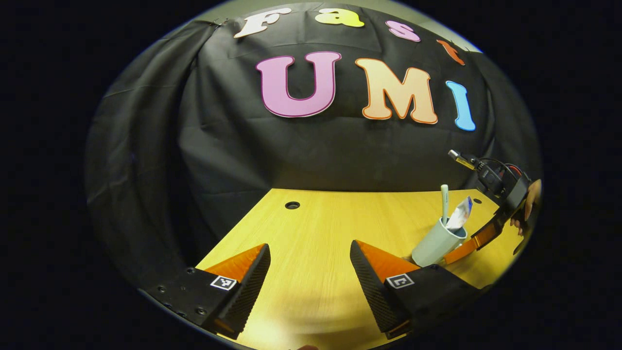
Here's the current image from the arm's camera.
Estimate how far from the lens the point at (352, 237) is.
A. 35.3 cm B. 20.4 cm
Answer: A. 35.3 cm
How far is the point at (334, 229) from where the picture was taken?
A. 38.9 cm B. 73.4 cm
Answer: A. 38.9 cm
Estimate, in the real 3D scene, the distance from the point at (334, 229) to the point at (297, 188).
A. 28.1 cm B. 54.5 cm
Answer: A. 28.1 cm
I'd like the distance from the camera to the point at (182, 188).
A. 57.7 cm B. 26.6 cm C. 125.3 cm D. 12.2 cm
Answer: A. 57.7 cm
